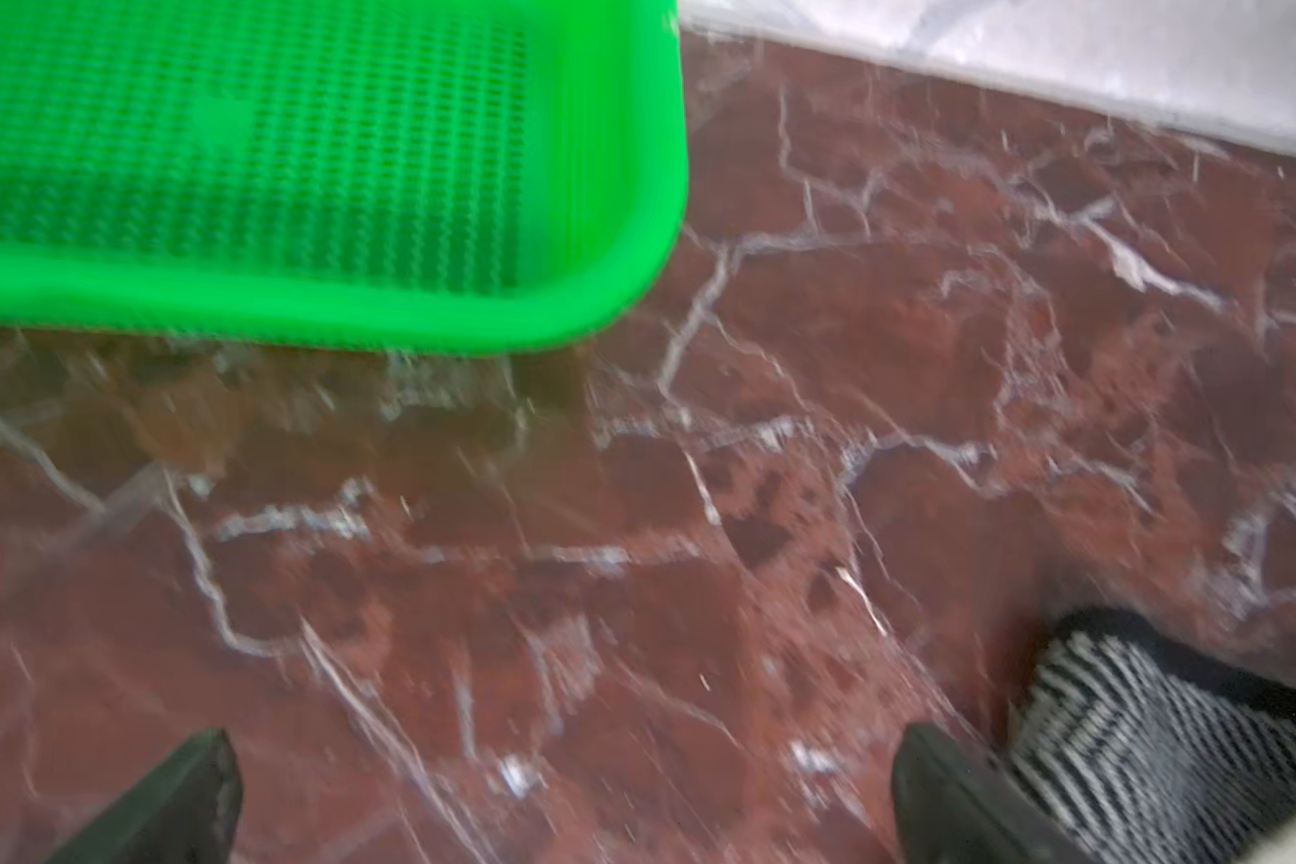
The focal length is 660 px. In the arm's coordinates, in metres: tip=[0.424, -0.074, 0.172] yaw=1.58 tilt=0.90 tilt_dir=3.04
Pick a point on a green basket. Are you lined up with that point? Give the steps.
Green basket: pixel (147, 68)
Going straight down, the gripper lands at: (504, 725)
Offset right in the image ≈ -0.175 m
Offset up in the image ≈ 0.257 m
Image right, in the arm's axes = (cos(yaw), sin(yaw)) = (cos(1.58), sin(1.58)) = (-0.009, 1.000)
Image up, in the arm's axes = (-sin(yaw), cos(yaw)) = (-1.000, -0.009)
Move = offset right × image right + offset up × image up = -0.175 × (-0.009, 1.000) + 0.257 × (-1.000, -0.009) = (-0.255, -0.177) m
New position = tip + move = (0.424, -0.074) + (-0.255, -0.177) = (0.169, -0.251) m
Length of the move = √((-0.255)² + (-0.177)²) = 0.310 m
Lined up (within 0.02 m)? 0.310 ≥ 0.02, so no
